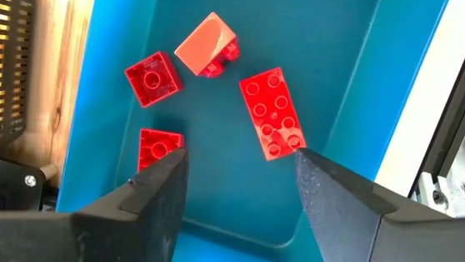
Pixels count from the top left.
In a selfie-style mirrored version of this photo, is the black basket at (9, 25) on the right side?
yes
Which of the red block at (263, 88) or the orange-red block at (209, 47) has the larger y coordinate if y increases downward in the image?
the red block
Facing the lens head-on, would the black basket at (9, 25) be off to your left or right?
right
